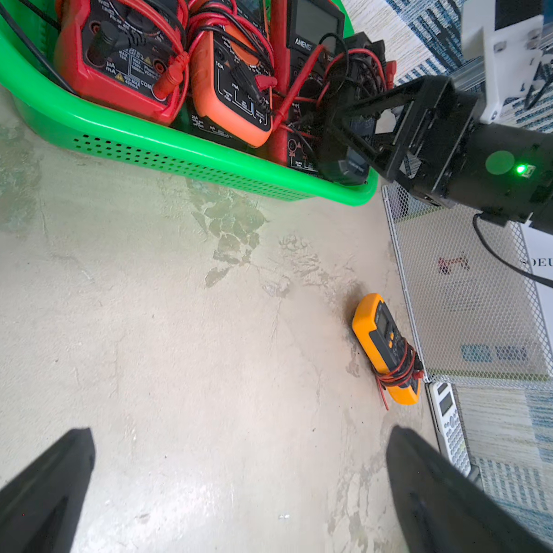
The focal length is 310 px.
Which is positioned closer to the gripper's fingertips, the dark multimeter near (304, 20) or the green basket near (79, 125)? the green basket
Which side of the image would the yellow multimeter near (393, 355) move toward on its way to the dark multimeter near (304, 20), the left or the right? left
Compared with the yellow multimeter near (393, 355), is the green basket near (79, 125) closer to the camera or farther from it? closer
To bring the green basket near (79, 125) over to the yellow multimeter near (393, 355), does the robot need to move it down or up in the image? down
